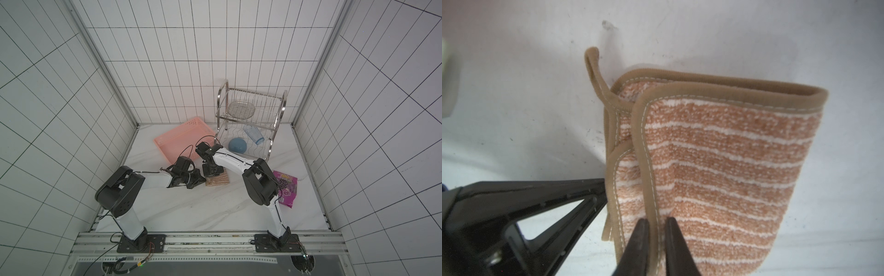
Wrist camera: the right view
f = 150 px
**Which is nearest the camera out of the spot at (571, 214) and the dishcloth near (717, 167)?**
The dishcloth near (717, 167)

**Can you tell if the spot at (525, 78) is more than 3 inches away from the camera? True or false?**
True

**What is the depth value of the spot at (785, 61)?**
3.9 inches

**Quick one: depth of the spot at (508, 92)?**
4.4 inches

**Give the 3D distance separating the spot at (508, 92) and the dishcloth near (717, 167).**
6.0 inches

